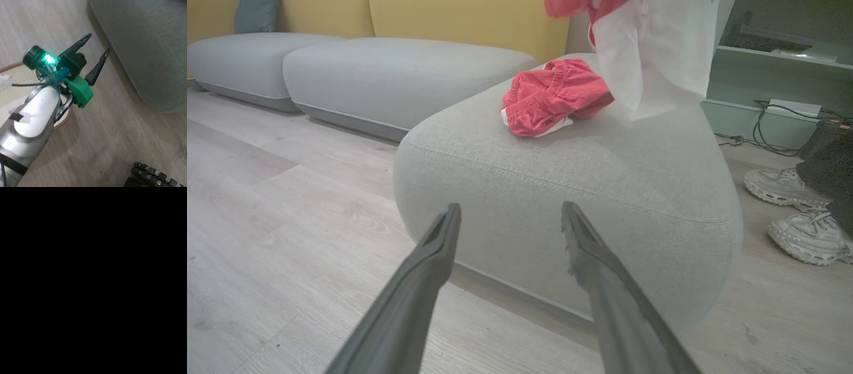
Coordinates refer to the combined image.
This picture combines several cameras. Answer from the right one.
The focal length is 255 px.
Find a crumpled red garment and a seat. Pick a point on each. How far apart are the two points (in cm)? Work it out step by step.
Crumpled red garment: pixel (554, 95), depth ~ 39.1 cm
Seat: pixel (552, 182), depth ~ 37.0 cm
Gap across the image ~ 13.4 cm
Depth gap = 39.1 - 37.0 = 2.1 cm
Total distance = sqrt(gap across the image**2 + depth gap**2) = sqrt(13.4**2 + 2.1**2) = 13.6 cm
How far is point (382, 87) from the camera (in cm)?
99.3
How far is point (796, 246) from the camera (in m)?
0.684
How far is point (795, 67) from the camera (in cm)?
112.3
